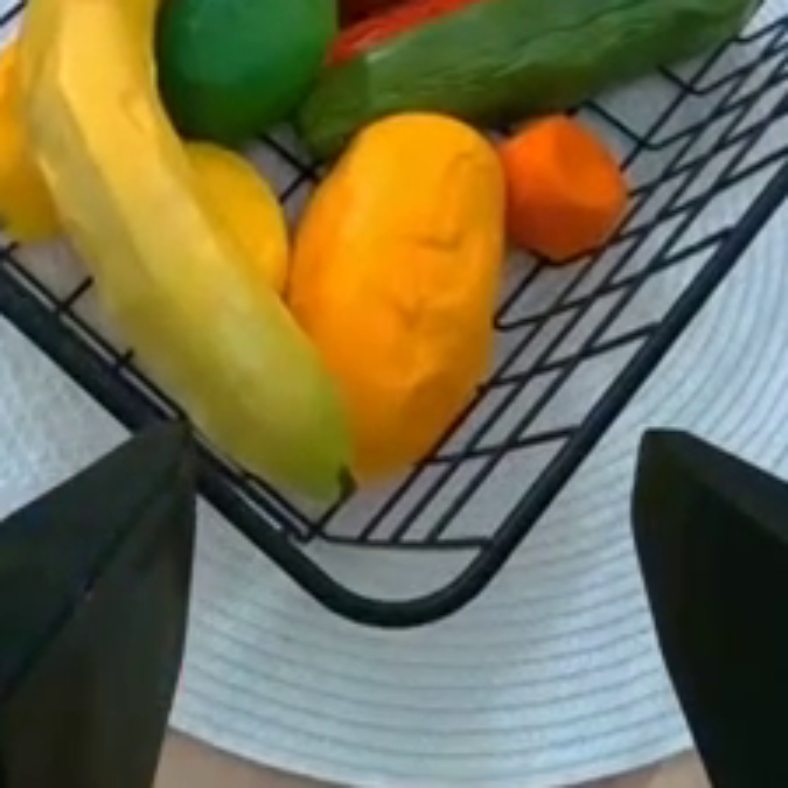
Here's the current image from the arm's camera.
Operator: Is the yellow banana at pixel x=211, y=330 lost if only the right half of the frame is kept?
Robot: Yes.
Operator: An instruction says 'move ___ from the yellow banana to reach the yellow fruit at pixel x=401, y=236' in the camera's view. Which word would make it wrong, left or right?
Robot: Left.
